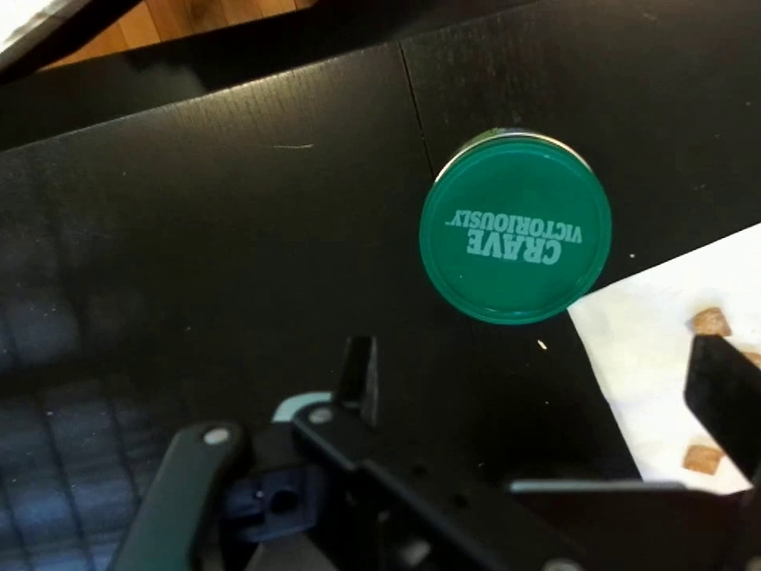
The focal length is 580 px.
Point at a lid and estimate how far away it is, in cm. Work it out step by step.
Location: (514, 229)
Opposite edges: (472, 316), (560, 142)
Size in the image = √((560 − 472)² + (316 − 142)²) = 195 px
Physical size ≈ 9.0 cm
Depth = focal length × physical size / size in the image = 580 × 9.0 / 195 = 26.8 cm
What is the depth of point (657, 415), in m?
0.372
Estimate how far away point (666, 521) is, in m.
0.088
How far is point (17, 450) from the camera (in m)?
0.432
